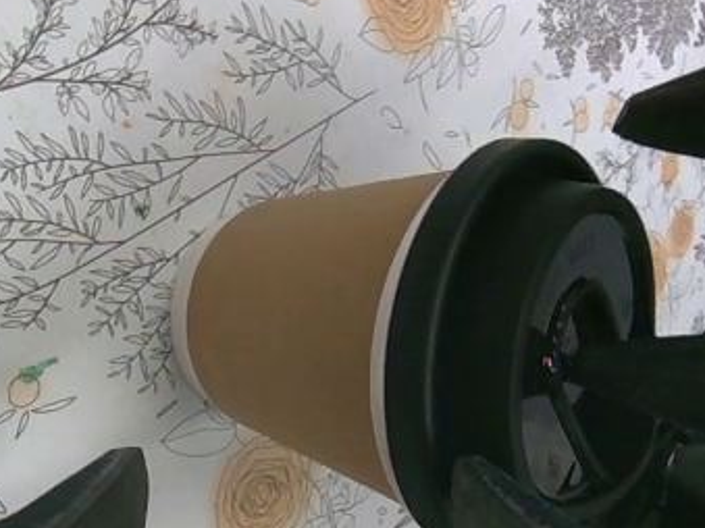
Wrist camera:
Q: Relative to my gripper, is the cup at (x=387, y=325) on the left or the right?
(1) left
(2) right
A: 2
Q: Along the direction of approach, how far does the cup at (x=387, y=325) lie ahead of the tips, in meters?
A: 0.020 m
